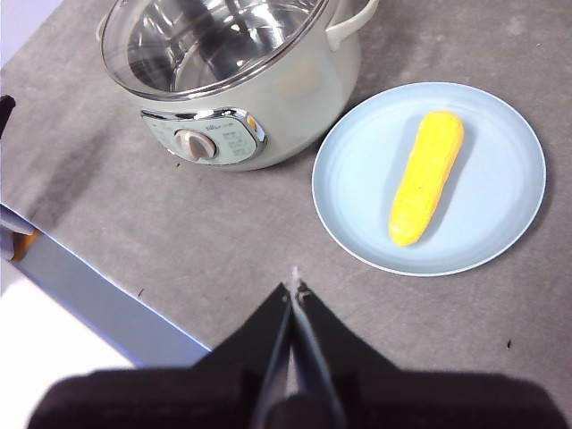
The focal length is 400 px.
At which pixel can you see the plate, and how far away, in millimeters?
[357,202], 392 millimeters

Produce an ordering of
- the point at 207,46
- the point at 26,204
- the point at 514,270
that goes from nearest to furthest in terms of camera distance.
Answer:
the point at 514,270, the point at 207,46, the point at 26,204

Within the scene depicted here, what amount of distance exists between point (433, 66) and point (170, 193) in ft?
1.082

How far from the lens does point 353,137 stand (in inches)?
16.43

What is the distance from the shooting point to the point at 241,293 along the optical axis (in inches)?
15.43

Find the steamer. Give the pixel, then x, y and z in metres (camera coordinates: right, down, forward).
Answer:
(267,81), at (-0.021, -0.109, 0.333)

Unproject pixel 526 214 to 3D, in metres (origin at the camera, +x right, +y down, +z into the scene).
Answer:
(0.190, 0.001, 0.330)

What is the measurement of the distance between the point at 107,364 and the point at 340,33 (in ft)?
1.290

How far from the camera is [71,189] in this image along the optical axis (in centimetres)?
52.8

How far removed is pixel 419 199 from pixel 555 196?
0.117m

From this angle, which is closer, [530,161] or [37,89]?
[530,161]

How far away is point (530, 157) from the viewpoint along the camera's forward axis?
1.147 feet

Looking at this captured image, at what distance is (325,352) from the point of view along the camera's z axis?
0.086m

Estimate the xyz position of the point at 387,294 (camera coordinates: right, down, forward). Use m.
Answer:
(0.082, 0.071, 0.350)

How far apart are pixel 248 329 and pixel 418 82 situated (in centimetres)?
40.8

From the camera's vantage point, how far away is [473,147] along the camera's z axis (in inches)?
15.03

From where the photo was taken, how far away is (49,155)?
22.51 inches

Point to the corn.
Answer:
(426,177)

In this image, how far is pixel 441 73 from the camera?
17.10 inches

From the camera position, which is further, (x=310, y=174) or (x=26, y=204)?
(x=26, y=204)
